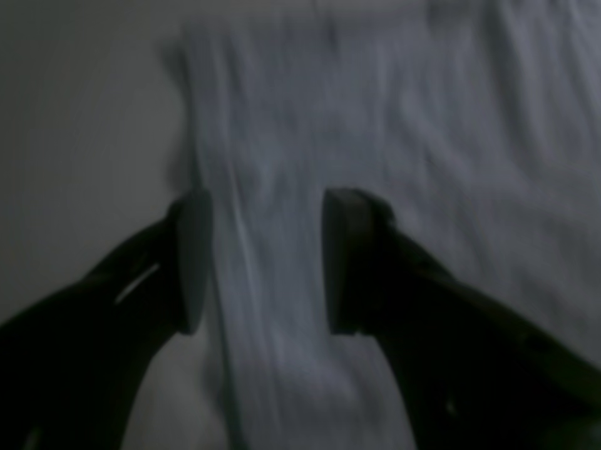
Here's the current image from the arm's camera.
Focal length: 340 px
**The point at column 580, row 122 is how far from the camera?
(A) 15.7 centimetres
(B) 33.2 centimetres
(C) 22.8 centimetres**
C

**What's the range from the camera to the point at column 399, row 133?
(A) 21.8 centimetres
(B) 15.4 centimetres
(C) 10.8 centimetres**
A

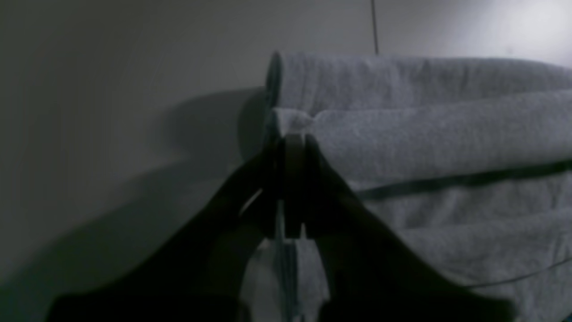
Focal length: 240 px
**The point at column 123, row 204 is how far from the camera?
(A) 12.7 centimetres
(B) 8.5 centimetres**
A

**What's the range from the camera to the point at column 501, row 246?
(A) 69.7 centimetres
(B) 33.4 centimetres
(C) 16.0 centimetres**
C

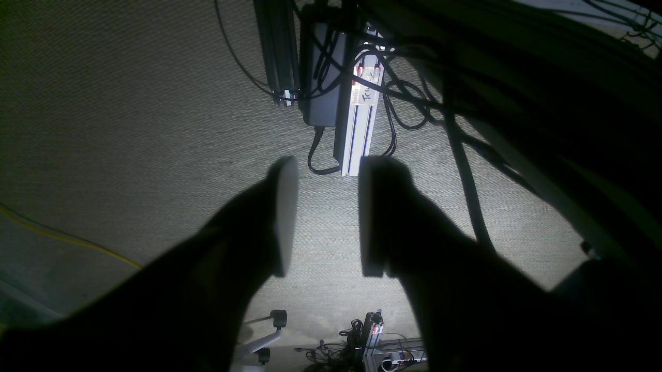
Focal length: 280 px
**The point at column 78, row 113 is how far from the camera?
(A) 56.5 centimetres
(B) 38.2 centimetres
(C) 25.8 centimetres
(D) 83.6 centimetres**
A

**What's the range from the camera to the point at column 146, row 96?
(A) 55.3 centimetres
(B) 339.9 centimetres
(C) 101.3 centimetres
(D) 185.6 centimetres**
A

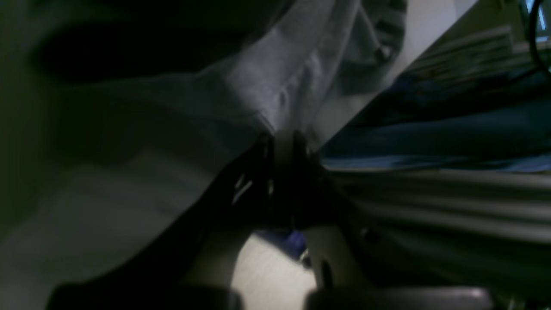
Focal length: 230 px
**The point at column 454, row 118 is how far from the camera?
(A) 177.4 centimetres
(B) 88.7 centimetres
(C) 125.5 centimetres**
B

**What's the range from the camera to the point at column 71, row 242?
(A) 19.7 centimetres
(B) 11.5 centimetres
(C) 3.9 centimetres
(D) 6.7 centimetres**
B

